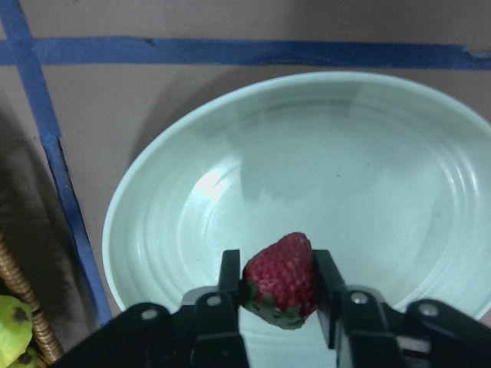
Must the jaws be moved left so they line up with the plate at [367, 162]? No.
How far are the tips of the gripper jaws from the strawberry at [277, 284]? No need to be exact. 3cm.
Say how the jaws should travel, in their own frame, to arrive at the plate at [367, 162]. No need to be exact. Right 4cm, then up 5cm, then forward 1cm.
